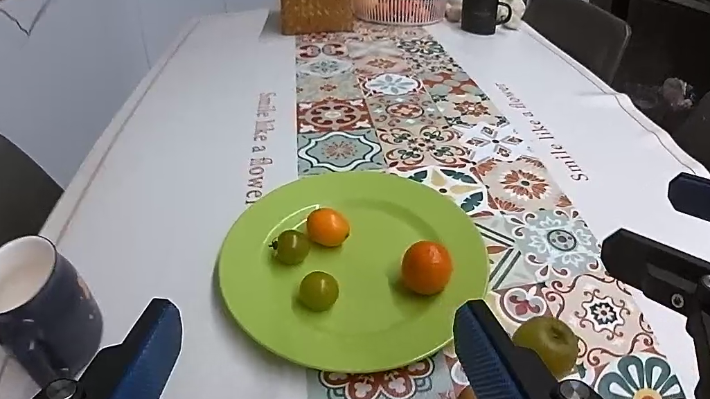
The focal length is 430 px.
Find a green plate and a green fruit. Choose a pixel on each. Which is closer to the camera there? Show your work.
Green plate: pixel (377, 327), depth ~ 29.8 cm
Green fruit: pixel (547, 336), depth ~ 23.5 cm
Compare the depths: 23.5 < 29.8
Closer: green fruit
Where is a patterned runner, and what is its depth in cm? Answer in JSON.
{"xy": [382, 98], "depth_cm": 60.9}
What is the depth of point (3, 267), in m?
0.26
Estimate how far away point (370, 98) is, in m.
0.61
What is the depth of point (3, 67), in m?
0.87
